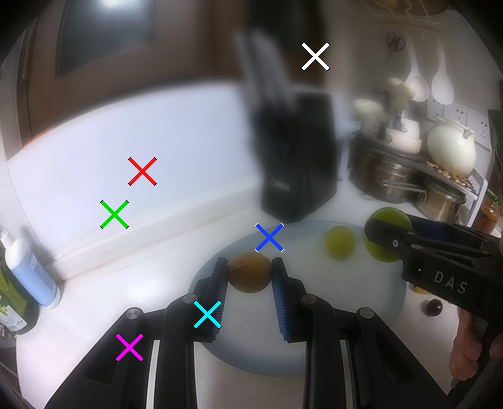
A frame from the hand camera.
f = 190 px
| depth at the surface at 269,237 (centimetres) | 30.0 |
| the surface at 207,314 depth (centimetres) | 6.8 |
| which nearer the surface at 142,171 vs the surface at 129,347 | surface at 129,347 |
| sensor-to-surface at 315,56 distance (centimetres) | 39.6 |
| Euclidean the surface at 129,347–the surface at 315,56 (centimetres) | 65.0 |
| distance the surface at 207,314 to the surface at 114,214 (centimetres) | 29.0 |
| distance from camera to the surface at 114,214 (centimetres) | 26.6 |
